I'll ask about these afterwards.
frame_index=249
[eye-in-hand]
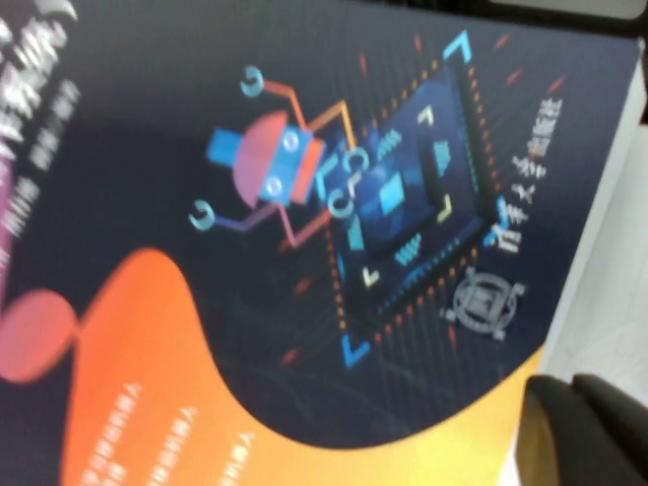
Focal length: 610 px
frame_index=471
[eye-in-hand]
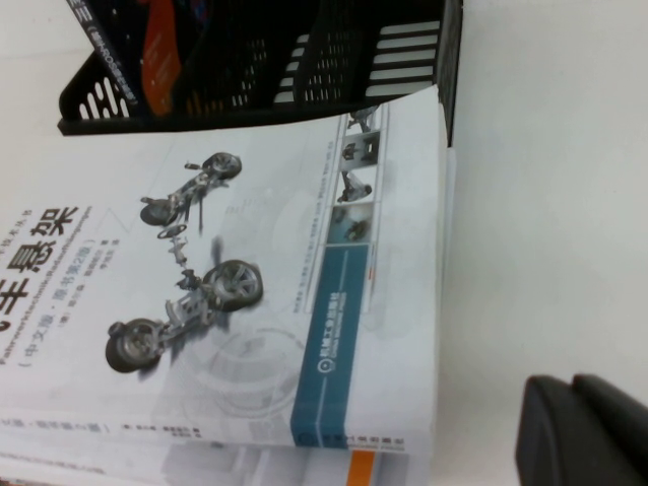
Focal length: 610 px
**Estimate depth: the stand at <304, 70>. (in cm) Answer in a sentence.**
It's about 39.1 centimeters away.

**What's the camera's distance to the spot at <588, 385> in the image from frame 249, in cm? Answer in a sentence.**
Its depth is about 10.9 centimeters.

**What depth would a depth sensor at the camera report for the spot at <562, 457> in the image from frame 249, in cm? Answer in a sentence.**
It's roughly 8.9 centimeters from the lens.

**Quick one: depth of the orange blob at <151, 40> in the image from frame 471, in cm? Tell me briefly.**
46.3 centimeters or so.

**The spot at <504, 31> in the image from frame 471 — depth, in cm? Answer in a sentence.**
Its depth is about 53.8 centimeters.

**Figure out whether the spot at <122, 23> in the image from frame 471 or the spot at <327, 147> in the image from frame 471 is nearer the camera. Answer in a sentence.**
It's the spot at <327, 147> in the image from frame 471.

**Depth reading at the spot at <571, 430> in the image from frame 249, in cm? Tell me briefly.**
Depth: 9.3 centimeters.

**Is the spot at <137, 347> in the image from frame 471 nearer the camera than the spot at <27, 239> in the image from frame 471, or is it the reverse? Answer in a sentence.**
The spot at <137, 347> in the image from frame 471 sits closer.

